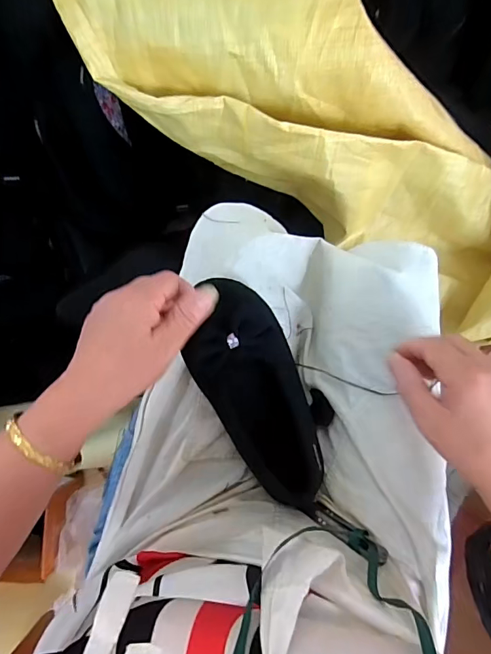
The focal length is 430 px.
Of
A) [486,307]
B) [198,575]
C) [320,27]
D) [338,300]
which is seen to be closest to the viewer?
[198,575]

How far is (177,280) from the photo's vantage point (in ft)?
1.148

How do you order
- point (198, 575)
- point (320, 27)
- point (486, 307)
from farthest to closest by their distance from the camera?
point (486, 307)
point (320, 27)
point (198, 575)

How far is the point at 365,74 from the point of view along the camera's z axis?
54.3cm

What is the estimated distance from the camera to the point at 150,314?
0.320m

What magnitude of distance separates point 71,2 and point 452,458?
2.112 feet

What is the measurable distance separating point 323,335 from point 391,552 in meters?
0.221

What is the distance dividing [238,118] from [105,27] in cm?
19.8

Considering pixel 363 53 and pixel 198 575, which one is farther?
pixel 363 53

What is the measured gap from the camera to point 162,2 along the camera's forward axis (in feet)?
1.702

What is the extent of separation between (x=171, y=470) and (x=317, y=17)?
53.9 centimetres

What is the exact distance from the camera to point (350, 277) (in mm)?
455

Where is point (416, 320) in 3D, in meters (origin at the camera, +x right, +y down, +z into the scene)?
(0.164, -0.007, 0.413)

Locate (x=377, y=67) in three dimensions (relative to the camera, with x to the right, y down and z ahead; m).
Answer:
(0.164, -0.323, 0.537)

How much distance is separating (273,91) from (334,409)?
42.0 centimetres

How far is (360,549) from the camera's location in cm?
39.0

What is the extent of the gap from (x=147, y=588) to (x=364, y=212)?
1.949ft

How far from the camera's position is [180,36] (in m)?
0.533

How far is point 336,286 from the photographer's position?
1.532 ft

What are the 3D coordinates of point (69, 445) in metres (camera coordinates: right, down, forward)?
(-0.121, 0.082, 0.298)

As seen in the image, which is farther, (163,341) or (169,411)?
(169,411)

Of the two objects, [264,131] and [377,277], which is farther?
[264,131]

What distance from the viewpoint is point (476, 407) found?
12.16 inches
